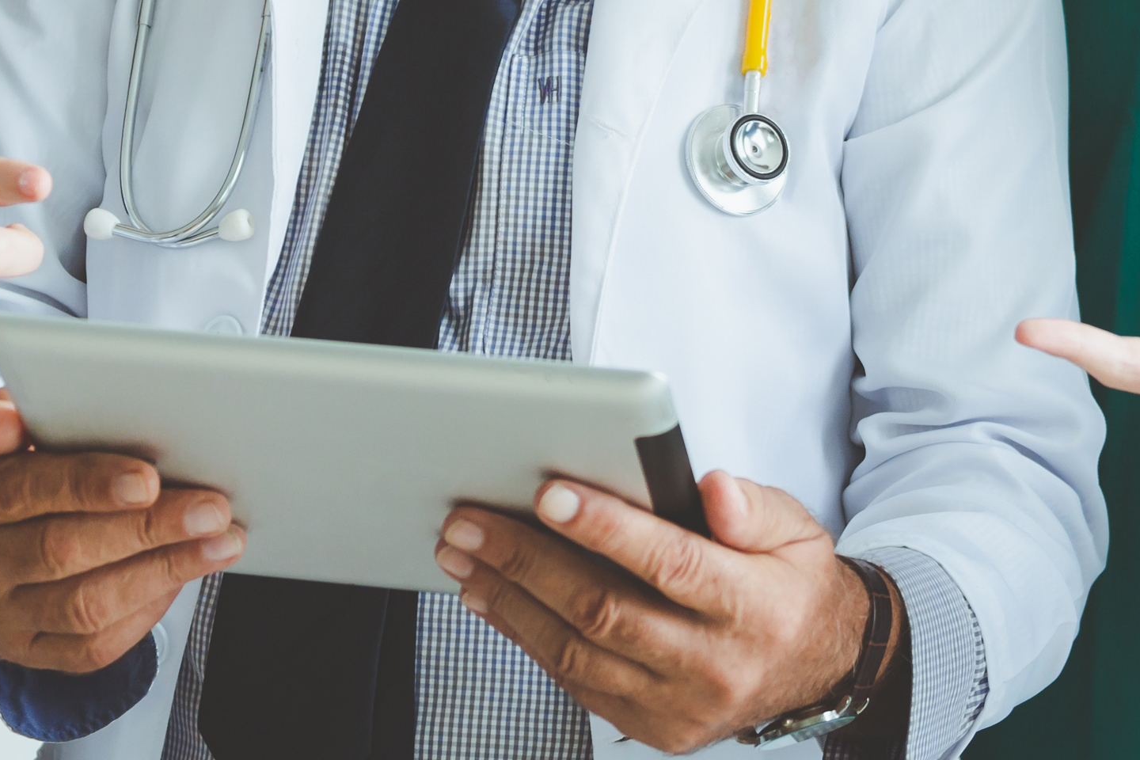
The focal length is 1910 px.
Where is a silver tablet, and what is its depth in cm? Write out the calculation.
Position in the image: (347, 436)
Edge pixels: (6, 387), (699, 491)
Size in the image = sqrt((699 - 6)**2 + (491 - 387)**2) = 701 px
Physical size ~ 21.2 cm
Depth = focal length * physical size / size in the image = 1910 * 21.2 / 701 = 57.8 cm
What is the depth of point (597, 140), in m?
0.850
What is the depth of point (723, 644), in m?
0.670
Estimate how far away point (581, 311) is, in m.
0.834
